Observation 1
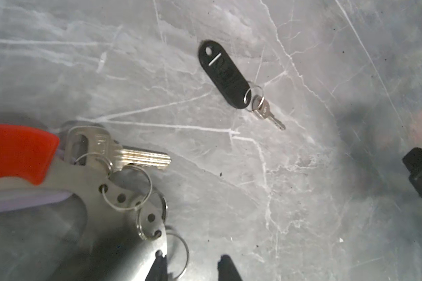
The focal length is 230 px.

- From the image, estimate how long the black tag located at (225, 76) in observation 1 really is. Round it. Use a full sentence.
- At full length, the black tag located at (225, 76) in observation 1 measures close to 2in.
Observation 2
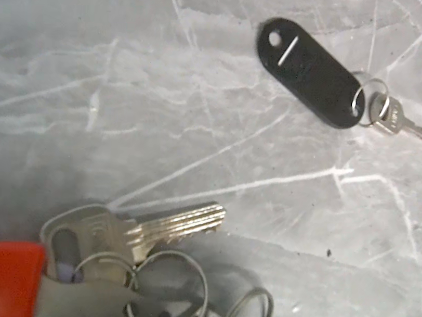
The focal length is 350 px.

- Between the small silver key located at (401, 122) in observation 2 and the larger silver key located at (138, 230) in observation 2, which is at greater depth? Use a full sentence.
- Of the small silver key located at (401, 122) in observation 2 and the larger silver key located at (138, 230) in observation 2, the camera is farther from the small silver key.
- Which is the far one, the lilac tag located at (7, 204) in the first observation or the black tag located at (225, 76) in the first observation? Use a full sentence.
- Of the lilac tag located at (7, 204) in the first observation and the black tag located at (225, 76) in the first observation, the one farther from the camera is the black tag.
